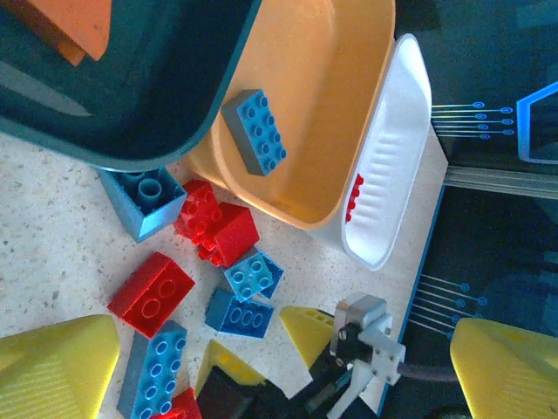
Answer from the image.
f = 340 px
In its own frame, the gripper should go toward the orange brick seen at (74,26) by 3.7 in to the left and 3.0 in up.
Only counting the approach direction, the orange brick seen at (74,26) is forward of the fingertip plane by 4.0 in.
